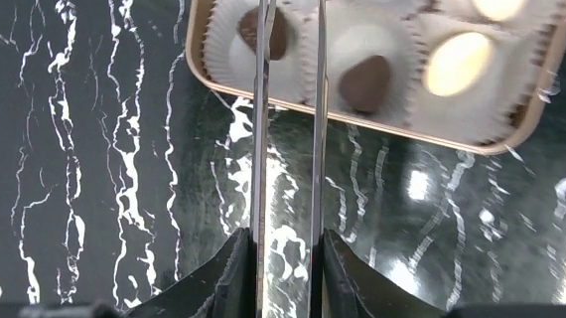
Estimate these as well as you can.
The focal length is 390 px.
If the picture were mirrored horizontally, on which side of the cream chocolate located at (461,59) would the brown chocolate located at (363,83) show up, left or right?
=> Right.
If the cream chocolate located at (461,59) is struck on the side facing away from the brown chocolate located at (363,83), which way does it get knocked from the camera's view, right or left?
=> Left.
